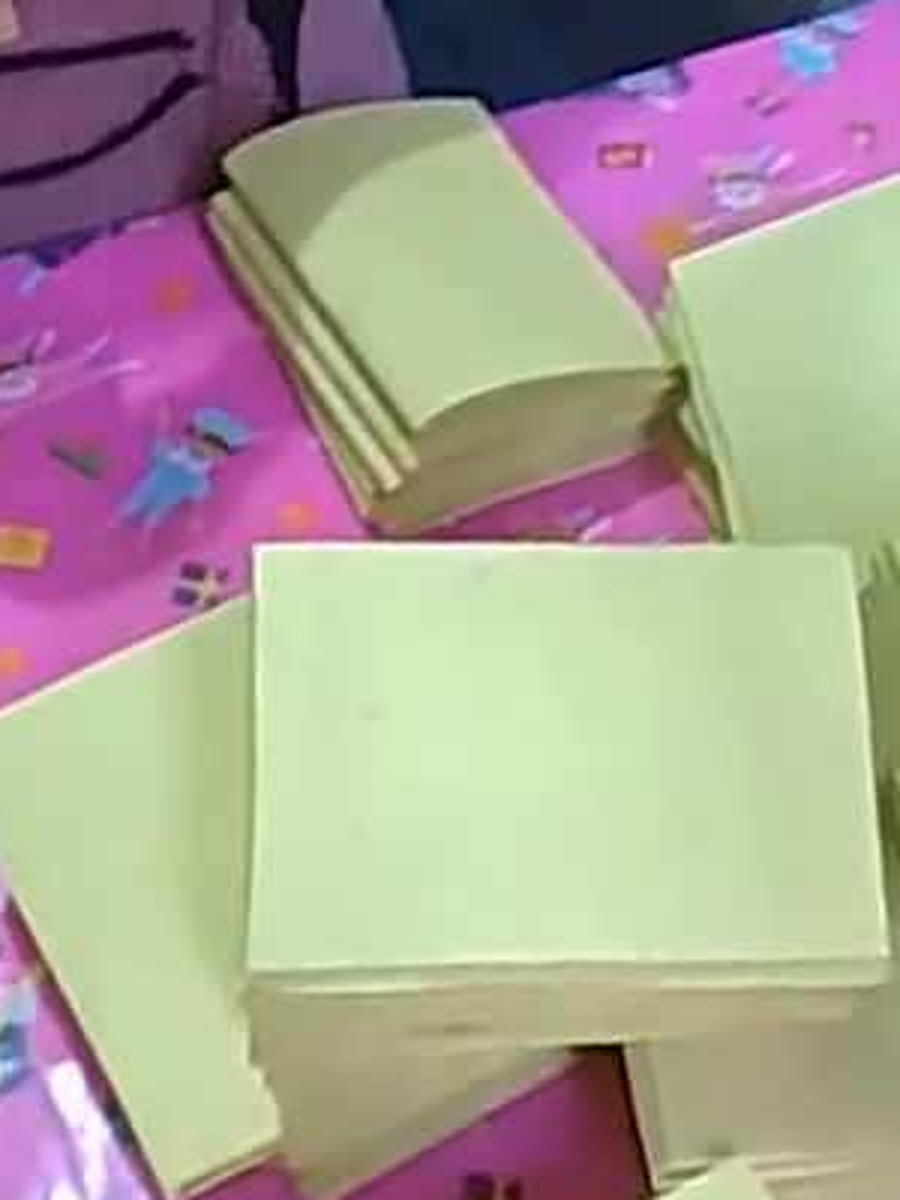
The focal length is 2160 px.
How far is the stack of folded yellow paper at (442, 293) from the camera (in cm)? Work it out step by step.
Endpoints: (338, 110), (543, 489)
Real span ≈ 16.5 cm
Apparent span = √((543 - 338)² + (489 - 110)²) = 431 px
Depth = focal length × real span / apparent span = 2160 × 16.5 / 431 = 82.7 cm
